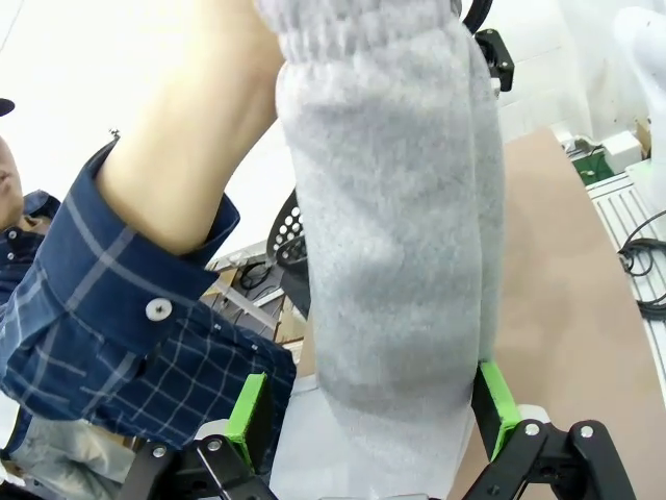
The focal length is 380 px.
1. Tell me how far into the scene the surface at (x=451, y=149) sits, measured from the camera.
In camera coordinates, the surface at (x=451, y=149) has a depth of 0.096m.
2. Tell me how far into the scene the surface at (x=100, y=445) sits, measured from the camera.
In camera coordinates, the surface at (x=100, y=445) has a depth of 1.533m.
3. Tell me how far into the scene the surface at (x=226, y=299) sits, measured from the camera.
In camera coordinates, the surface at (x=226, y=299) has a depth of 2.460m.
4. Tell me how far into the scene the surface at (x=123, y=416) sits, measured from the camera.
In camera coordinates, the surface at (x=123, y=416) has a depth of 0.476m.
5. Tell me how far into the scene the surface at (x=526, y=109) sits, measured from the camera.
In camera coordinates, the surface at (x=526, y=109) has a depth of 1.459m.
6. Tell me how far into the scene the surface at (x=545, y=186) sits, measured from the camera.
In camera coordinates, the surface at (x=545, y=186) has a depth of 0.623m.
